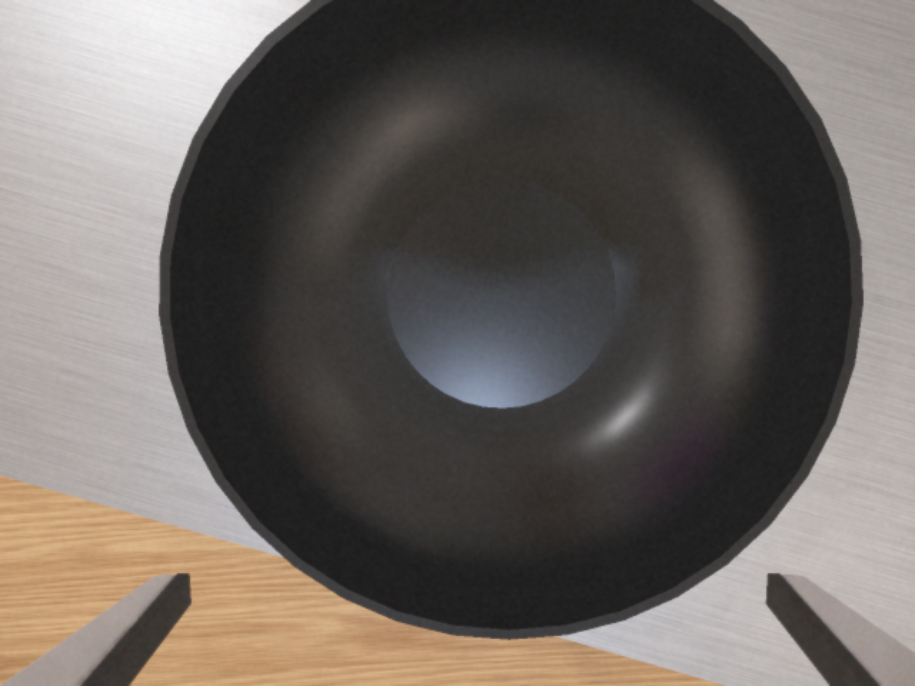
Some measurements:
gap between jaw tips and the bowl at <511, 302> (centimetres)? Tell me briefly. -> About 14.4 cm.
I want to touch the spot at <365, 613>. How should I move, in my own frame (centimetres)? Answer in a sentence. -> That's 3.9 cm left, 8.2 cm down and 14.4 cm forward.
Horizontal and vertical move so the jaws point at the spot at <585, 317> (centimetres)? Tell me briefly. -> 3.7 cm right and 2.6 cm up.
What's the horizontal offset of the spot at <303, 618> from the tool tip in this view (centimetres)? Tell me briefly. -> 6.2 cm left, more or less.
